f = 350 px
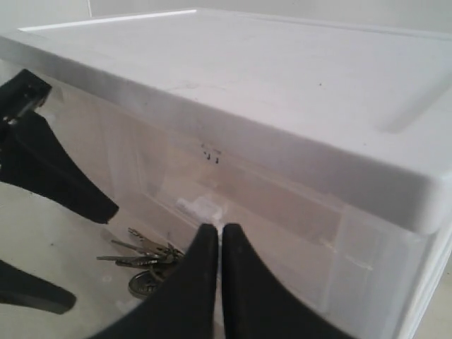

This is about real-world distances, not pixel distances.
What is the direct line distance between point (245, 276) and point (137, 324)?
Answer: The distance separating point (245, 276) and point (137, 324) is roughly 2.9 centimeters.
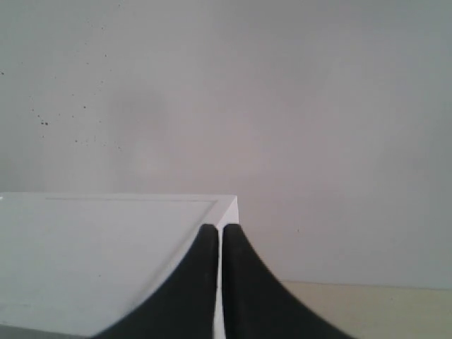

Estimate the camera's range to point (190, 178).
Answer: The scene depth at point (190, 178) is 64.8 centimeters.
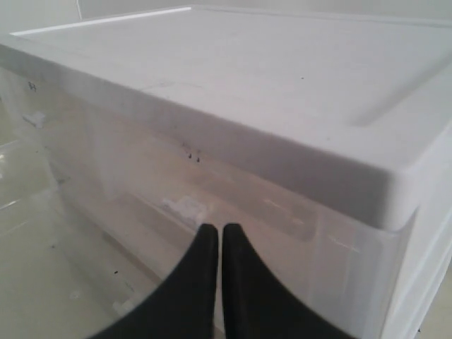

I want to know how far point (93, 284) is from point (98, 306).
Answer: In the real scene, point (93, 284) and point (98, 306) are separated by 2.8 centimeters, point to point.
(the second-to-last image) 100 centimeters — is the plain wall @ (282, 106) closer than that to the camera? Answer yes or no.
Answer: Yes.
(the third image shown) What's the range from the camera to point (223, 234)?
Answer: Looking through the camera, point (223, 234) is about 10.7 centimeters away.
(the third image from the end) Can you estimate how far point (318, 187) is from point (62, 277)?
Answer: From point (62, 277) to point (318, 187) it is 31.3 centimeters.
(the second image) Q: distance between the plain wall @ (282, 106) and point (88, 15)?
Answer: Between the plain wall @ (282, 106) and point (88, 15), the distance is 38.7 centimeters.
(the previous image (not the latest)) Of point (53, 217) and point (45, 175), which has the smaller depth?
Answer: Between point (53, 217) and point (45, 175), the one more in the foreground is point (53, 217).
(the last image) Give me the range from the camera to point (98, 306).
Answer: Point (98, 306) lies at roughly 31.6 centimeters from the camera.
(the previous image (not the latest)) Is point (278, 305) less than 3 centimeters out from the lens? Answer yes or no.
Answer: No.
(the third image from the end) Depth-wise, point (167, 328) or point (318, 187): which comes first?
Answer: Looking at point (167, 328) and point (318, 187), what sits nearer the lens is point (167, 328).
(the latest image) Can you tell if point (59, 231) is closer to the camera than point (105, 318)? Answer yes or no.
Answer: No.
